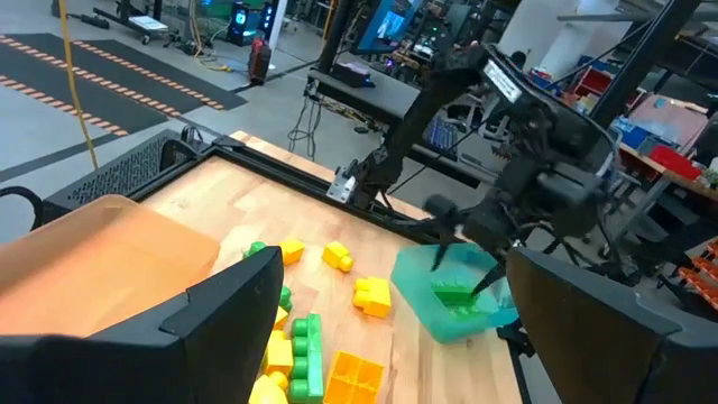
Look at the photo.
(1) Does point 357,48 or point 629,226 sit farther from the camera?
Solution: point 629,226
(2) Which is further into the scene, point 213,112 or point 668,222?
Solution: point 668,222
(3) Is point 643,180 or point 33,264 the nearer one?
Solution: point 33,264
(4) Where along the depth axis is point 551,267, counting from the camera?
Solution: 0.09 m
